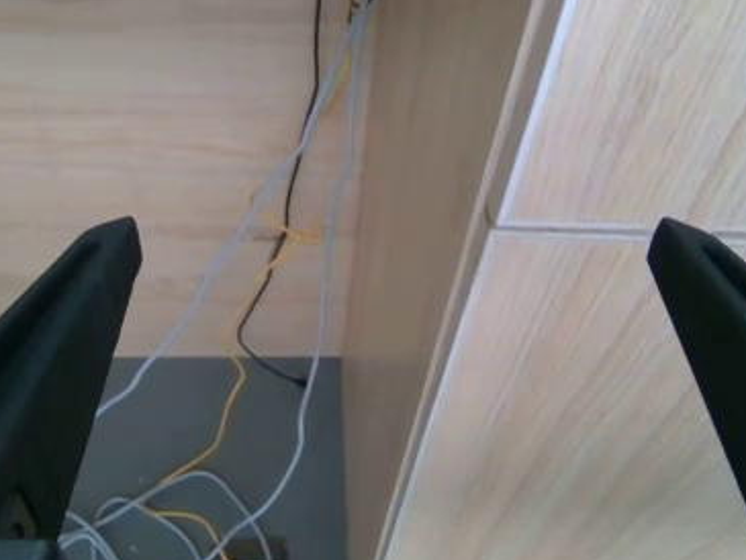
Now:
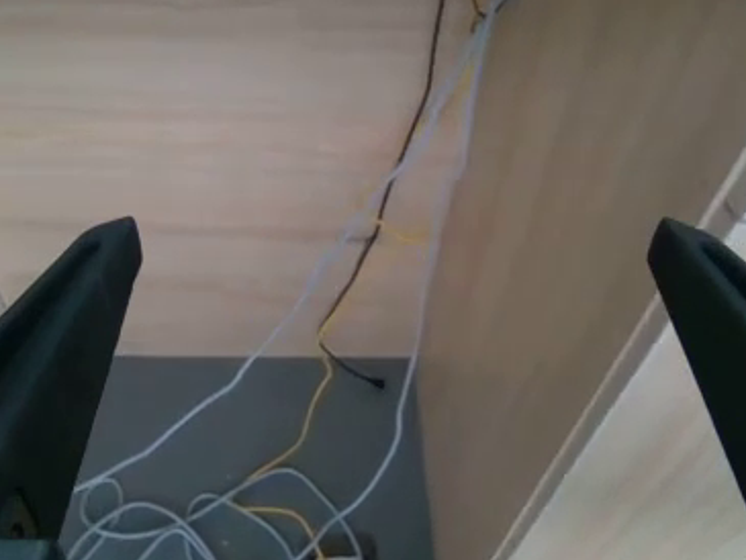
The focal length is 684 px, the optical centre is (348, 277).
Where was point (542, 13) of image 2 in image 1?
[396, 3]
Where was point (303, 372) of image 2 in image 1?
[219, 373]
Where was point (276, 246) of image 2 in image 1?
[184, 244]
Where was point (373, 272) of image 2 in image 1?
[286, 270]
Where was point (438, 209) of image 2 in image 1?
[343, 206]
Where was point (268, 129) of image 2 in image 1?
[158, 126]
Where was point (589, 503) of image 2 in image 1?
[443, 511]
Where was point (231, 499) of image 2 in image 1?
[143, 503]
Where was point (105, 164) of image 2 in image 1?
out of view
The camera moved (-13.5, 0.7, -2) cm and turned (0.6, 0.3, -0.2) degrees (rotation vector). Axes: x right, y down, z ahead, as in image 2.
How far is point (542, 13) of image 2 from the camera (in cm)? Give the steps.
Same point in image 1: (396, 3)
Lens distortion: small
Corrected for the turn = (396, 3) rotated by (-0.6, -0.3, 0.2) degrees = (393, 12)
Disparity in x = 393 - 542 = -149 px
Pixels from centre = 393 - 348 = 45 px
Depth = (focal length · move right - pixels from centre · move ahead) / disparity = (684 · (-13.5) - 45 · (-2)) / (-149) = (-9234 - (-90)) / (-149) = -9144 / (-149) = 61.4 cm
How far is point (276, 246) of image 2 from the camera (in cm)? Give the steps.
Same point in image 1: (184, 244)
Lens distortion: small
Corrected for the turn = (184, 244) rotated by (-0.6, -0.3, 0.2) degrees = (180, 251)
Disparity in x = 180 - 276 = -96 px
Pixels from centre = 180 - 348 = -168 px
Depth = (focal length · move right - pixels from centre · move ahead) / disparity = (684 · (-13.5) - (-168) · (-2)) / (-96) = (-9234 - 336) / (-96) = -9570 / (-96) = 99.7 cm
